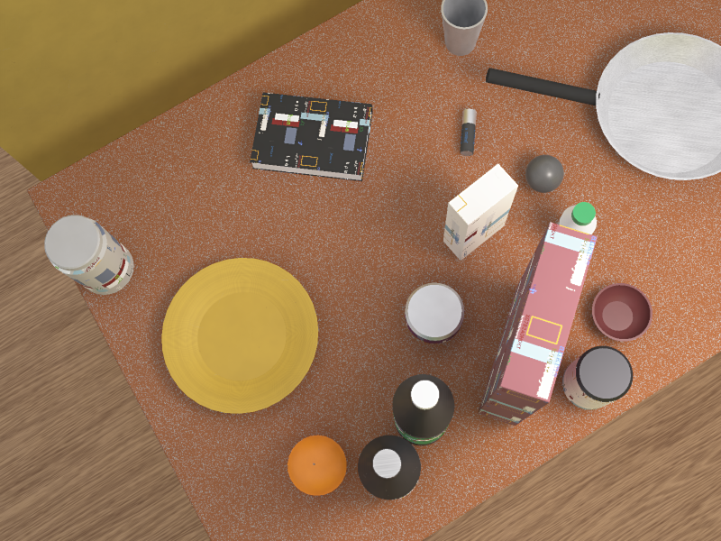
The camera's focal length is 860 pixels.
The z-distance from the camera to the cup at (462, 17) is 1.35 m.
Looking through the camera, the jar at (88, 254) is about 1.16 m away.
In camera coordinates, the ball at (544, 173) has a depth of 1.25 m.
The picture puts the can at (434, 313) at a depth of 1.23 m.
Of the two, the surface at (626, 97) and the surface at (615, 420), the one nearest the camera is the surface at (626, 97).
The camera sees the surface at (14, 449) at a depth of 1.94 m.
